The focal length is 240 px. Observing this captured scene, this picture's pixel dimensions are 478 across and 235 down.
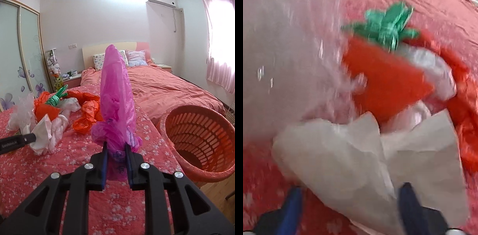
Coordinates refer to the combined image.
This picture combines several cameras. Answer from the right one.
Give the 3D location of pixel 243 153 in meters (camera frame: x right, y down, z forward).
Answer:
(-0.083, 0.025, 0.156)

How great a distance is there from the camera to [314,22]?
0.125 m

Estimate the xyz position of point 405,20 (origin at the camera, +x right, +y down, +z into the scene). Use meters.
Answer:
(0.041, -0.089, 0.207)

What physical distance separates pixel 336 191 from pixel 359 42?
0.097 meters

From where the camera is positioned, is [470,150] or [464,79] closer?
[470,150]

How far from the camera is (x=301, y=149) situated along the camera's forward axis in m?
0.109

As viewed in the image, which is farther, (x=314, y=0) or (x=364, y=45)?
(x=364, y=45)

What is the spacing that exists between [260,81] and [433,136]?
97 mm

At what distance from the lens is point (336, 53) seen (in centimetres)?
13.0

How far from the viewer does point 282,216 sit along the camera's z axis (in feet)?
0.270

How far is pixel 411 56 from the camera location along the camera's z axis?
210 millimetres

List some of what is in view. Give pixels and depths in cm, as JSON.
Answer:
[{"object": "orange bag", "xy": [388, 79], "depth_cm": 14.8}, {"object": "crumpled white paper bag", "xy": [353, 165], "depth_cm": 10.2}, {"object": "green bow", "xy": [388, 24], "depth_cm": 19.6}]

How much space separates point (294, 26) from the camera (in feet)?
0.395

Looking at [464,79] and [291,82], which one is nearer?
[291,82]

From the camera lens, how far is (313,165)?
0.106 meters

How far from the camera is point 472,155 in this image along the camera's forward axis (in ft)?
0.631

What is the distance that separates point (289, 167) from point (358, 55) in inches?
3.22

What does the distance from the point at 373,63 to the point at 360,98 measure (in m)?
0.023
